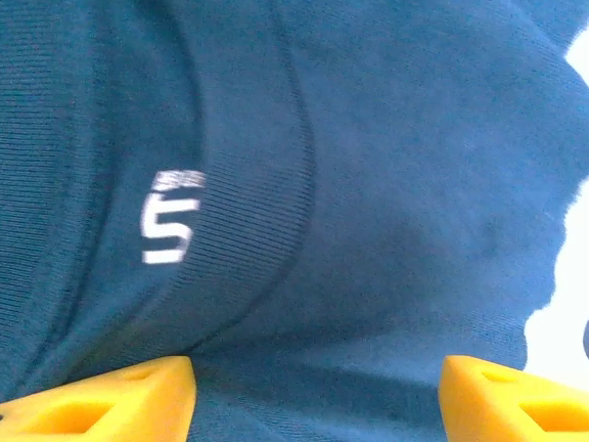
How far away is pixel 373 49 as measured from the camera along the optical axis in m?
0.099

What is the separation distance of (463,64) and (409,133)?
2.5 cm

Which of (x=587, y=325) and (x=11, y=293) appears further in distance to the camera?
(x=587, y=325)

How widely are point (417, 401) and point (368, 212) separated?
0.176 feet

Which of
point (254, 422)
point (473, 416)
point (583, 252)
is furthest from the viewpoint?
point (583, 252)

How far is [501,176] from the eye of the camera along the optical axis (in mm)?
112

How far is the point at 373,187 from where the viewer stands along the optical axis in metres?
0.100

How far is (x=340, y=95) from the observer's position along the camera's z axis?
0.320ft

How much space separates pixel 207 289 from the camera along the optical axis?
9.0 cm

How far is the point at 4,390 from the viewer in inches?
3.33

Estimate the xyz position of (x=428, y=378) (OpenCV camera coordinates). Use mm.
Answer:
(37, 43, 107)

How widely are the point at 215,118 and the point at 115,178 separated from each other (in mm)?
25

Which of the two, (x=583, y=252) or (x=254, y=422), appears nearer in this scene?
(x=254, y=422)

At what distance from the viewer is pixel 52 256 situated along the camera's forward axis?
86mm

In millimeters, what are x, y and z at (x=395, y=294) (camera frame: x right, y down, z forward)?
(27, 20, 106)

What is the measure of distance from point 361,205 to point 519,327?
2.52 inches

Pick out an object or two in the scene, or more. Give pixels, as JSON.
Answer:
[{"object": "collar", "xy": [284, 186]}]

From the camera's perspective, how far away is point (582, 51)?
11.8 centimetres
